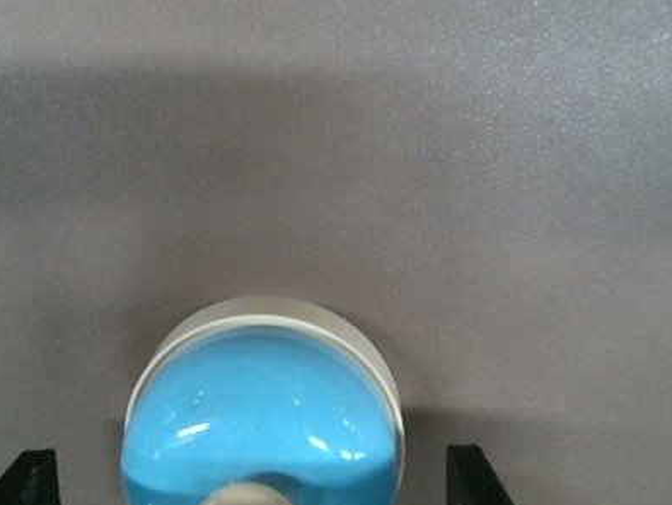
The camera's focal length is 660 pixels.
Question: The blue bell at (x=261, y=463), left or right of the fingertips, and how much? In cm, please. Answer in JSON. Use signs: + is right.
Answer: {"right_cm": 0.4}

